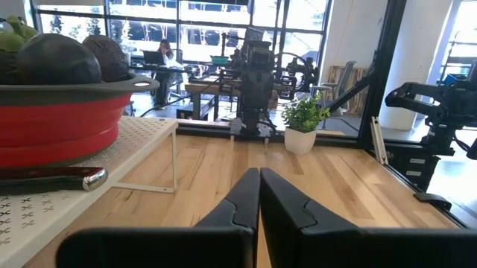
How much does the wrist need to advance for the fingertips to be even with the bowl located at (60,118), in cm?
9.0 centimeters
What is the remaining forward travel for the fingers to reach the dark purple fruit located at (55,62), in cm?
9.8 centimeters
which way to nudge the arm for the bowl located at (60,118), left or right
left
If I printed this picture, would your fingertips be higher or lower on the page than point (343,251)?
higher
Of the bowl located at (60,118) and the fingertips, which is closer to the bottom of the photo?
the fingertips
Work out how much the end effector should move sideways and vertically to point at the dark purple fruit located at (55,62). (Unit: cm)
15.5 centimeters to the left / 4.6 centimeters up
